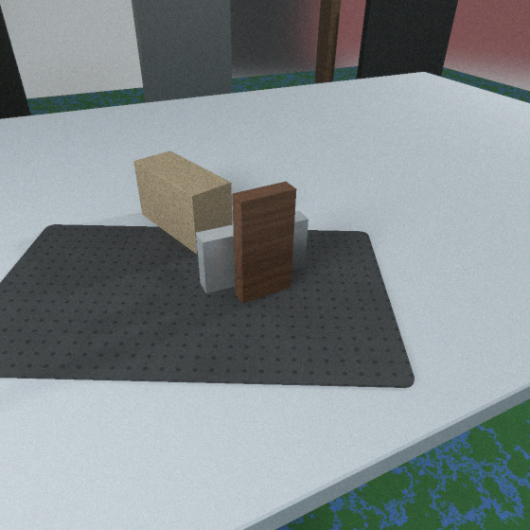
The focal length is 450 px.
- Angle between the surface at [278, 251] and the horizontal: 90°
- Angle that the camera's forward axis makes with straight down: 55°
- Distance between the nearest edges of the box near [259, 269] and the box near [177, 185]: 8.9 centimeters
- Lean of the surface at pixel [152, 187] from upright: 0°
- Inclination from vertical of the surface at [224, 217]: 0°
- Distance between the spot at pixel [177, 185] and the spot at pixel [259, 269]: 14.8 centimeters
